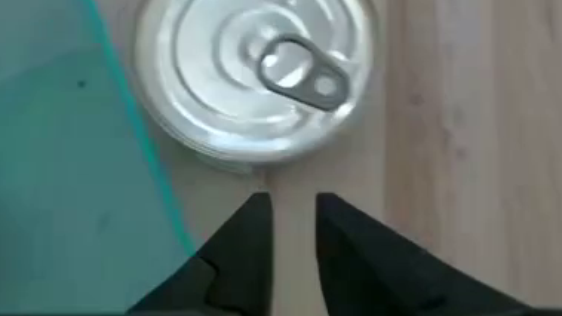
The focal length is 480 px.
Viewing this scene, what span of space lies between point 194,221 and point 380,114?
8.9cm

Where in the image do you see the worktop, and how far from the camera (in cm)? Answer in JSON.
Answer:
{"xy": [540, 76], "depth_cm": 21.1}

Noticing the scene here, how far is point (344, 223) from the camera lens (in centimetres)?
9.0

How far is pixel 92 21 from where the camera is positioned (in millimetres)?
209

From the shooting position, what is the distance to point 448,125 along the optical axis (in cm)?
20.6

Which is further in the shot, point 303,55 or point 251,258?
point 303,55

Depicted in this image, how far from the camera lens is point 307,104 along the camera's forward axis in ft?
0.54

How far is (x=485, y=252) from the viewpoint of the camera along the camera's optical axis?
0.643ft

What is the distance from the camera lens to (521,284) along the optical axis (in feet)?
0.64

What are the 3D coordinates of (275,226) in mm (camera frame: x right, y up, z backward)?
(-3, -27, -195)

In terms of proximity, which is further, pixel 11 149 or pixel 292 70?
pixel 11 149

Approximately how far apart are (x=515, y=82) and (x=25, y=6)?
221 millimetres

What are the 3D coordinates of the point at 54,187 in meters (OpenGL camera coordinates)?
(-0.094, -0.012, -0.194)

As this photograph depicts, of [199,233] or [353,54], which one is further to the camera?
[199,233]

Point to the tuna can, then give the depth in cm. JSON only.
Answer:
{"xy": [255, 46], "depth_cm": 16.9}

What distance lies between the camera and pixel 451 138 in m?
0.20

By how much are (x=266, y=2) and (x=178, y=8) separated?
0.03m

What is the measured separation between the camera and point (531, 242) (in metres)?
0.20

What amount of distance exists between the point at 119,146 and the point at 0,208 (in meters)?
0.05
